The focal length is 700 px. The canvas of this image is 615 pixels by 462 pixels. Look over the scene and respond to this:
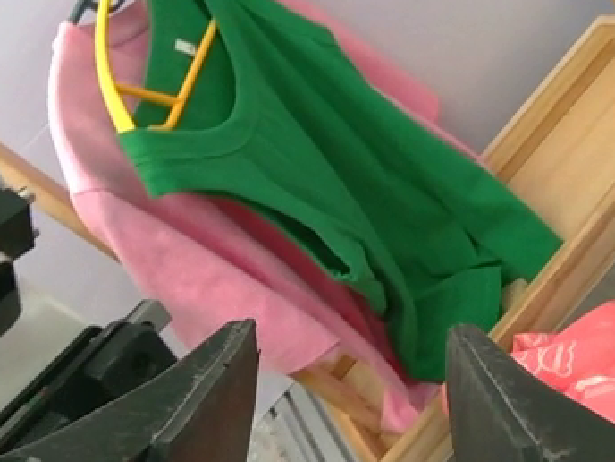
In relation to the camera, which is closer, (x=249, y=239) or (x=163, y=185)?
(x=163, y=185)

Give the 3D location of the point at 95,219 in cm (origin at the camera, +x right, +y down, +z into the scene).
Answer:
(-13.9, -0.7, 47.5)

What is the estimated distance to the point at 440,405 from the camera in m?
0.637

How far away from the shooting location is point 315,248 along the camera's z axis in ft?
1.781

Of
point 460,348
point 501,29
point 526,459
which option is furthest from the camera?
point 501,29

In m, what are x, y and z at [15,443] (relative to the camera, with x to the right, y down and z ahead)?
(-0.080, 0.058, 0.196)

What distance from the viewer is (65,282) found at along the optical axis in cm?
83.6

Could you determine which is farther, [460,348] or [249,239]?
[249,239]

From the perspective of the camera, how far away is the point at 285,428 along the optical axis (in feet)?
2.905

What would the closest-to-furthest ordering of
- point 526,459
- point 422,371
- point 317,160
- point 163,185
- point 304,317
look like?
point 526,459
point 163,185
point 304,317
point 317,160
point 422,371

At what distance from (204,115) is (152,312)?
1.073 feet

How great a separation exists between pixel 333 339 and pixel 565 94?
487 mm

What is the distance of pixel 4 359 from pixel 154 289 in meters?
0.287

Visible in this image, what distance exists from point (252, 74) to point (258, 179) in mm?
121

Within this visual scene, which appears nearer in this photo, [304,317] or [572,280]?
[304,317]

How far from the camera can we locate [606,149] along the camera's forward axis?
749 millimetres

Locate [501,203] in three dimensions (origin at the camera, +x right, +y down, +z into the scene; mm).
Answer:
(196, -28, 696)

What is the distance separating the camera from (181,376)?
10.9 cm

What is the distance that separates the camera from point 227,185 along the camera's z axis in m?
0.495

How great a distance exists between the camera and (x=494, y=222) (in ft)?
2.324

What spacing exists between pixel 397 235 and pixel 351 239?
0.538ft

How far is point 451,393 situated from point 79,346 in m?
0.136

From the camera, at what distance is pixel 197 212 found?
1.691ft
